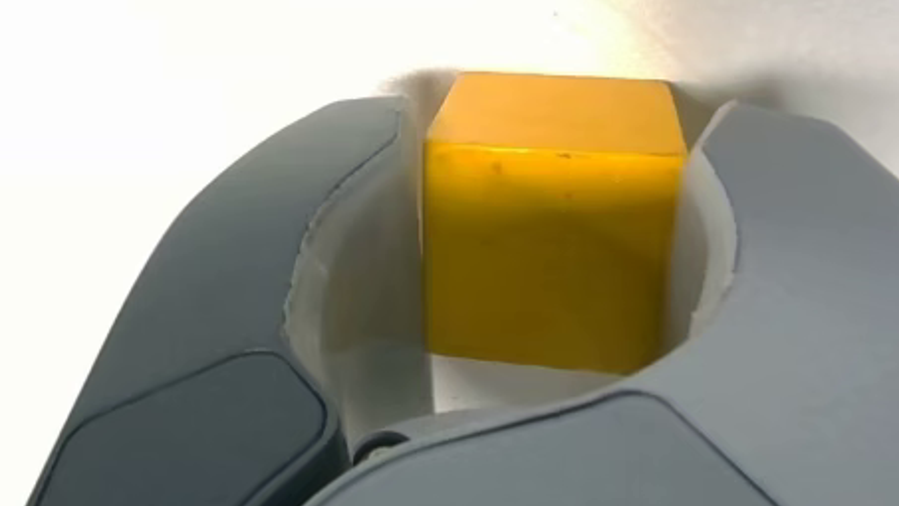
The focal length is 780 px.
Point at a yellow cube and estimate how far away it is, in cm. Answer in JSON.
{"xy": [550, 185], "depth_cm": 11.3}
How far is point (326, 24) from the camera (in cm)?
15.2
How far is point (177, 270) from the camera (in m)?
0.089
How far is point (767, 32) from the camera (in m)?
0.136
